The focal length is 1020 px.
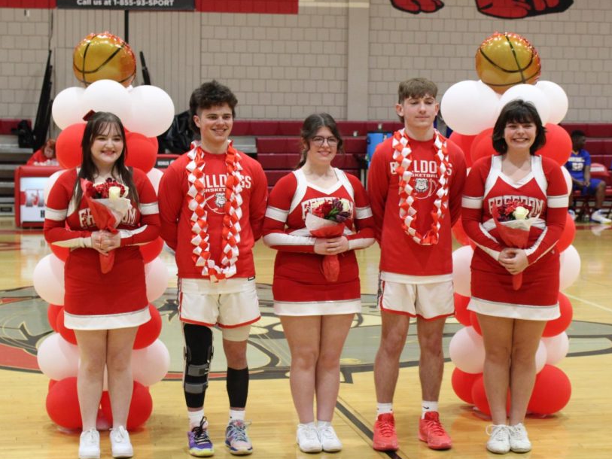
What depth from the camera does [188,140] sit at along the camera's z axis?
1467 centimetres

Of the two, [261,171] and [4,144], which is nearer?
[261,171]

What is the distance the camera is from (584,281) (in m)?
9.13

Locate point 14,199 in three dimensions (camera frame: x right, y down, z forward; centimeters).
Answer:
(-387, -39, 1363)

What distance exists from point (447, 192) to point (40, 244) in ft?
25.9

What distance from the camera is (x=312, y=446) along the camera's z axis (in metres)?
4.21

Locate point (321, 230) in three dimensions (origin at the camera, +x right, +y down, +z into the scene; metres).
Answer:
(0.06, 0.00, 4.14)

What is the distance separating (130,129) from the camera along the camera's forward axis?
457 centimetres

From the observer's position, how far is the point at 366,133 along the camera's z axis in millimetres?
15511

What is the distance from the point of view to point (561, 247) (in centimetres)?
459

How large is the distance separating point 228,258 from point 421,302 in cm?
83

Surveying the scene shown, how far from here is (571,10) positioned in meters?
16.0

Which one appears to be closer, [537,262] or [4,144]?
[537,262]

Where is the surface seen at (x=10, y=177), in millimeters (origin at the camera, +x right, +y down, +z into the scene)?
(-4307, -752, 14967)

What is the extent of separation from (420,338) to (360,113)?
1166 cm

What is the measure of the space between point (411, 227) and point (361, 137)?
37.4ft

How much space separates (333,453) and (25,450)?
128cm

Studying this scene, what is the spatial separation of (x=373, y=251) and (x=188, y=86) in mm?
5174

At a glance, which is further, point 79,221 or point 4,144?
point 4,144

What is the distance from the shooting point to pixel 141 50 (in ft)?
49.9

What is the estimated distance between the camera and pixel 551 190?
4.25 meters
